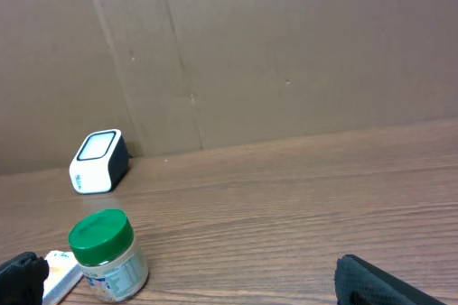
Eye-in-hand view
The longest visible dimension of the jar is 3.9 in.
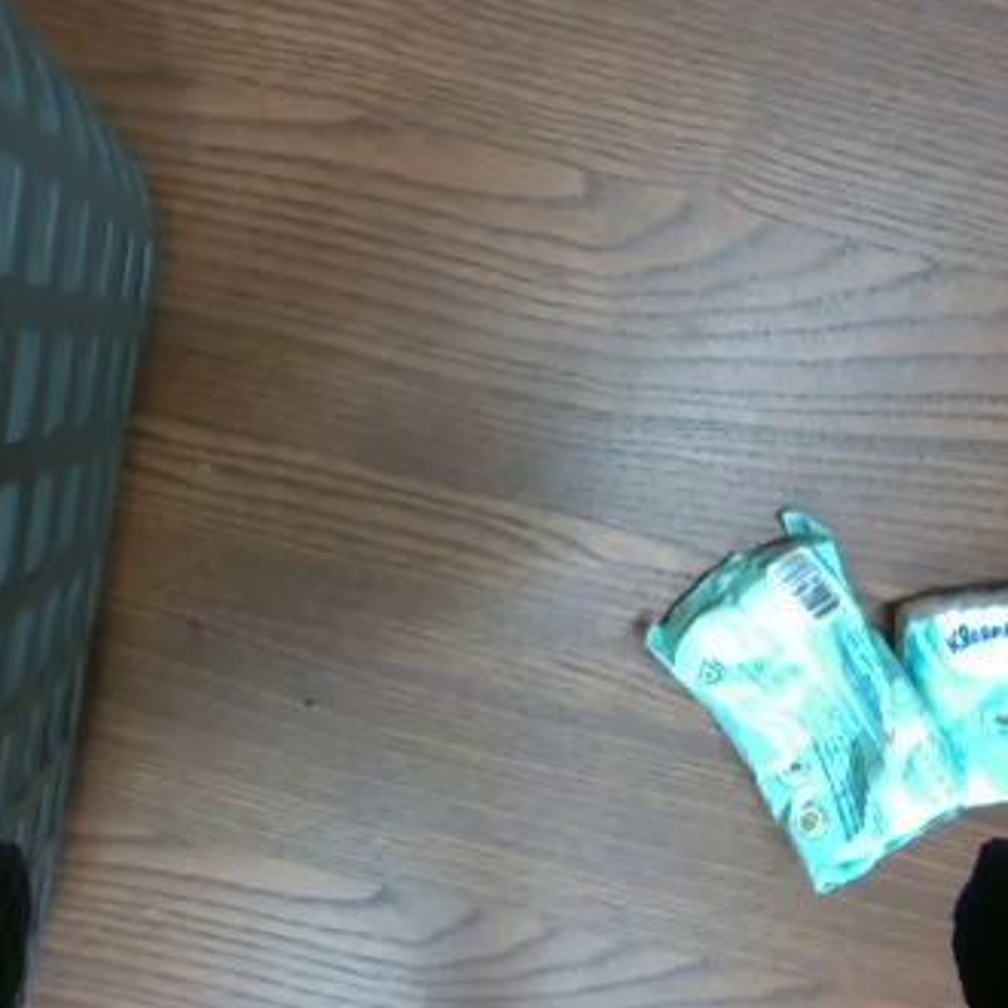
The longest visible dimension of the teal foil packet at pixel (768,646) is 4.6 in.
